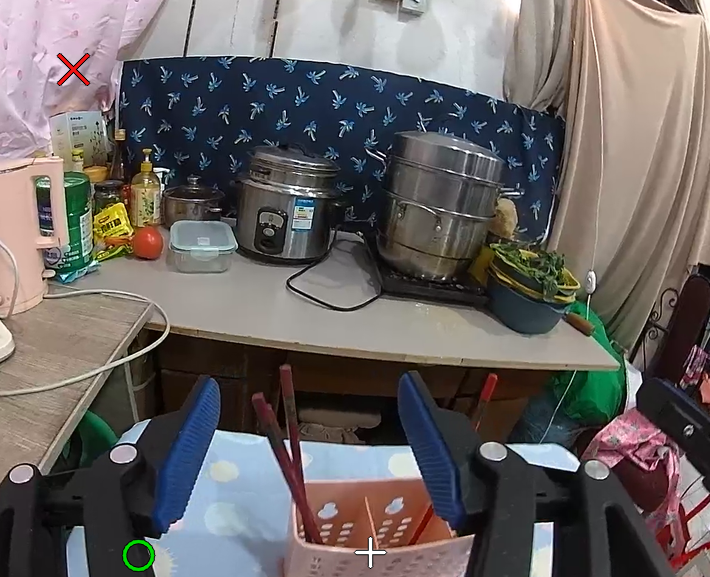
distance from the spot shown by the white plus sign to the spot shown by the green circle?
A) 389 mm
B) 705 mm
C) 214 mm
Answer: C)
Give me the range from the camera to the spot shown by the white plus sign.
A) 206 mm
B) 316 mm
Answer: A)
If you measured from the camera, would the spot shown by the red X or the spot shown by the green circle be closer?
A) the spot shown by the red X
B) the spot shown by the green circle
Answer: B)
